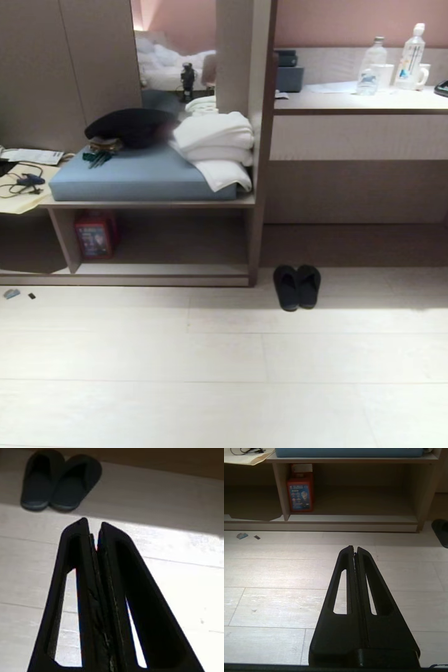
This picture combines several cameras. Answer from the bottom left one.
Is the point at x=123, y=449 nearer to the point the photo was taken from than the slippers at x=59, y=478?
no
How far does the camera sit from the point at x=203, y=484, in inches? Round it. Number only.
52
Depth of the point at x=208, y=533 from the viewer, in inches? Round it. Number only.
46
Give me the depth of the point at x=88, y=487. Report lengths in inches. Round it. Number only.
47
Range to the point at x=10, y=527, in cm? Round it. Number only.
103
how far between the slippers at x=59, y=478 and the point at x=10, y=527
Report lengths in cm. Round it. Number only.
23
